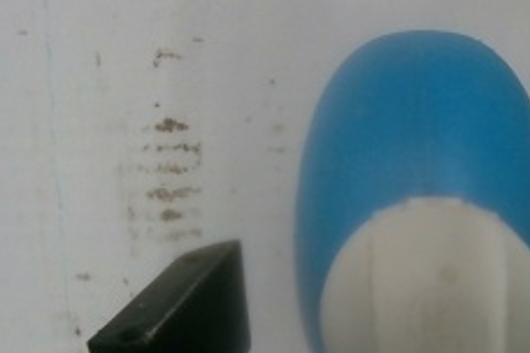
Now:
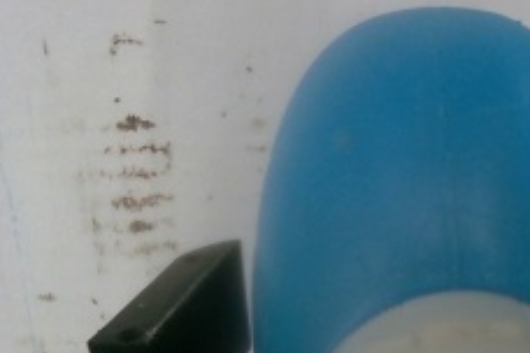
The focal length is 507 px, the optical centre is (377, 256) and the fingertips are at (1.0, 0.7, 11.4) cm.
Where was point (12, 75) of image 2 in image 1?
[68, 81]
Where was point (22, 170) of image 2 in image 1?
[70, 163]
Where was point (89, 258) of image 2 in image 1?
[123, 243]
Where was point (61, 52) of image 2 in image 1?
[111, 63]
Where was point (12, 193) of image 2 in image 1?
[60, 183]
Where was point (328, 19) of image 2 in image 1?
[341, 41]
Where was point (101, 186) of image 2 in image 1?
[138, 179]
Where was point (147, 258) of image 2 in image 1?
[175, 244]
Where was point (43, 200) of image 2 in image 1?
[86, 190]
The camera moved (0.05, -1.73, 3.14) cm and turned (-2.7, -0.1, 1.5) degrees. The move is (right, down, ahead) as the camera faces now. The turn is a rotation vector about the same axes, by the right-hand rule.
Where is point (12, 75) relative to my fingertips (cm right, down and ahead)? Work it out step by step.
Same point in image 1: (68, 81)
Lens distortion: small
Without the rotation = (68, 81) rotated by (2.7, 0.1, -1.5) degrees = (59, 62)
Parallax in x = 59 - 12 = 47 px
Pixels from centre = 59 - 377 = -318 px
Depth = (focal length * move right - pixels from centre * move ahead) / parallax = (507 * 0.05 - (-318) * 3.14) / 47 = (25.35 - (-998.52)) / 47 = 1023.87 / 47 = 21.8 cm
Right of the camera ≈ -15.9 cm
Down from the camera ≈ -7.9 cm
From the fingertips = (right, down, depth) - fingertips = (-15.9, -7.9, 21.8) - (1.0, 0.7, 11.4) = (-16.9, -8.6, 10.4) cm
Between the fingers? no
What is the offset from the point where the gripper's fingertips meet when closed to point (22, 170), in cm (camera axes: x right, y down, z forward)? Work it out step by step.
Same point in image 1: (70, 163)
Lens distortion: small
Without the rotation = (70, 163) rotated by (2.7, 0.1, -1.5) degrees = (66, 146)
Parallax in x = 66 - 22 = 44 px
Pixels from centre = 66 - 377 = -311 px
Depth = (focal length * move right - pixels from centre * move ahead) / parallax = (507 * 0.05 - (-311) * 3.14) / 44 = (25.35 - (-976.54)) / 44 = 1001.89 / 44 = 22.8 cm
Right of the camera ≈ -16.2 cm
Down from the camera ≈ -3.9 cm
From the fingertips = (right, down, depth) - fingertips = (-16.2, -3.9, 22.8) - (1.0, 0.7, 11.4) = (-17.2, -4.6, 11.4) cm
Between the fingers? no
